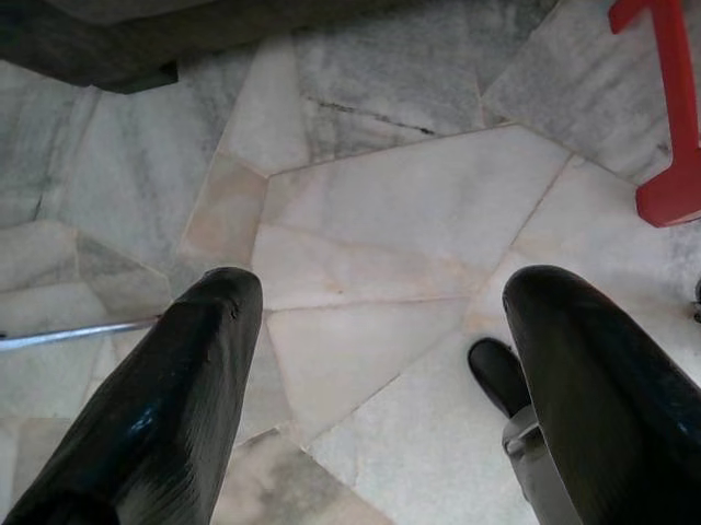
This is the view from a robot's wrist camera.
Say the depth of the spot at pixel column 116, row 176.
82.2 centimeters
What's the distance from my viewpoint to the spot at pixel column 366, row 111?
70.9 centimeters
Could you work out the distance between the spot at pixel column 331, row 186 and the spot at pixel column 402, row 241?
14.6 centimeters
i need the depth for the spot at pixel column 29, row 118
87.6 centimeters
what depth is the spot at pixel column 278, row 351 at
72.3 centimeters
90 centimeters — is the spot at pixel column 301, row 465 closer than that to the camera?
yes
